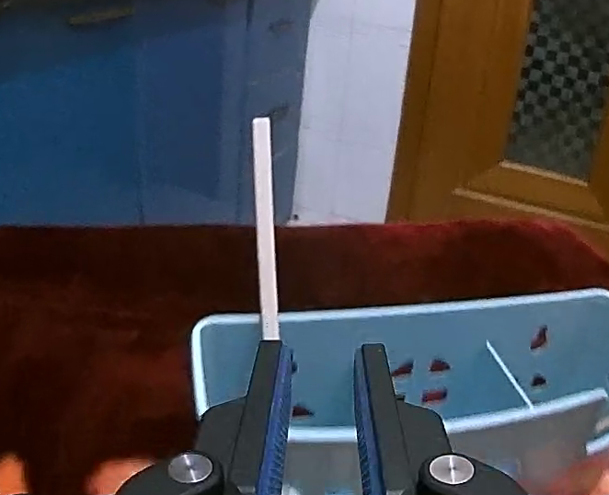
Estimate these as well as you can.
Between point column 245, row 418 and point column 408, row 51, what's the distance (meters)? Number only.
1.50
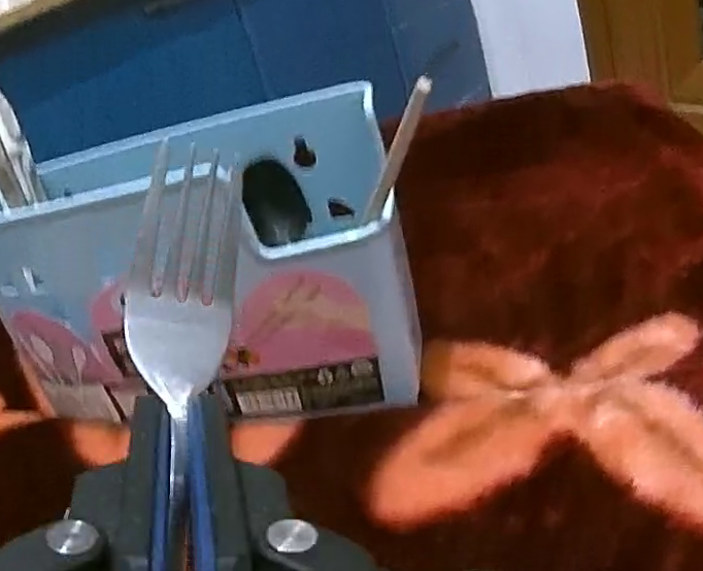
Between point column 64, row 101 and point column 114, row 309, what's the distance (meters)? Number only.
0.64
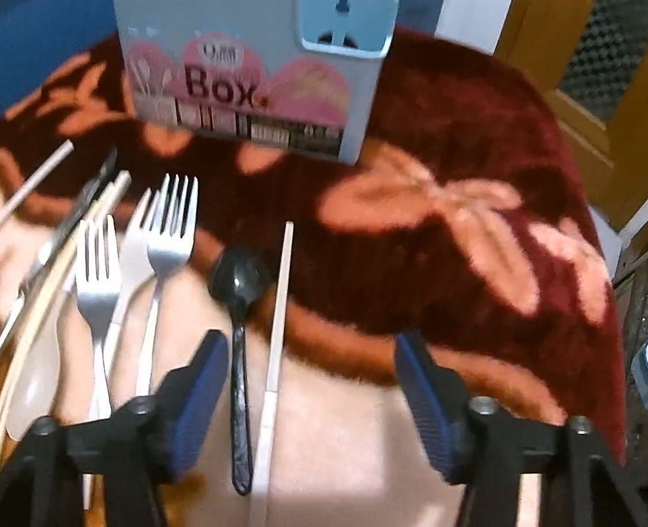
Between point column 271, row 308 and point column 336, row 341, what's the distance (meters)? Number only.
0.03
